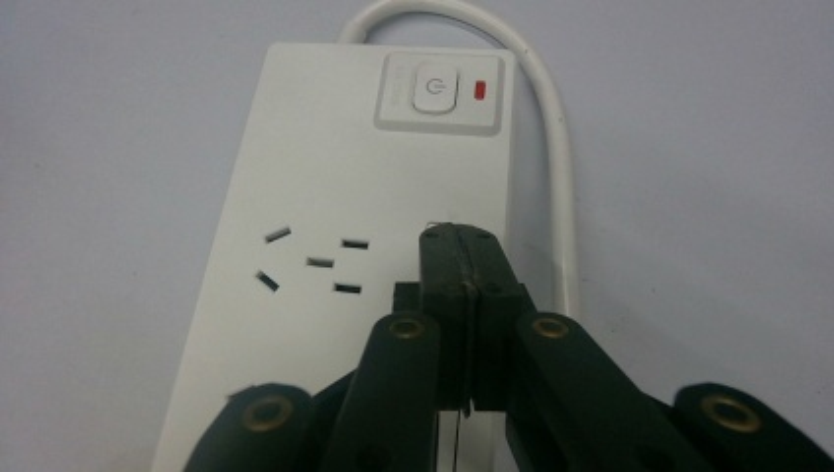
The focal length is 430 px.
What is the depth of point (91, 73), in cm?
18.6
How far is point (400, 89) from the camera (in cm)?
13.4
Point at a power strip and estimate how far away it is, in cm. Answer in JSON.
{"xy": [374, 154], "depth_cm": 13.0}
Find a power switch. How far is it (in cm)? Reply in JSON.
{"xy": [435, 83], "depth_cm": 13.2}
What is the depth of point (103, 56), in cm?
18.8
